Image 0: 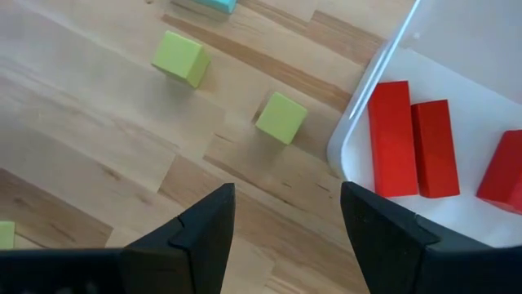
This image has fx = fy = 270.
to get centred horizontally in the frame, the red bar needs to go left.
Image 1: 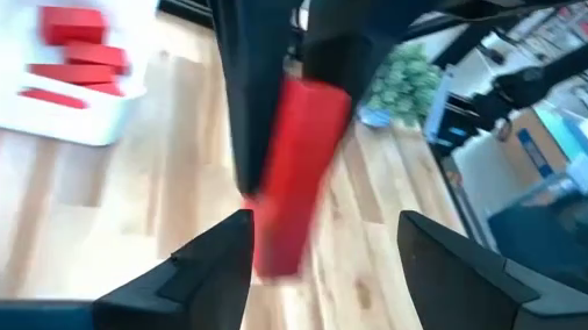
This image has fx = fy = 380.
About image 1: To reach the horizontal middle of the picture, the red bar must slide right.
